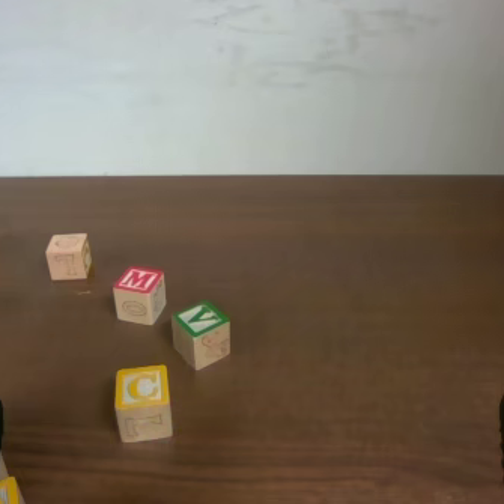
Scanning this photo from bottom to top, which of the wooden cube at (142, 288) or the block at (145, 422) do you reach last?
Answer: The wooden cube.
Is the wooden cube at (142, 288) closer to the left or right edge of the photo?
Answer: Left.
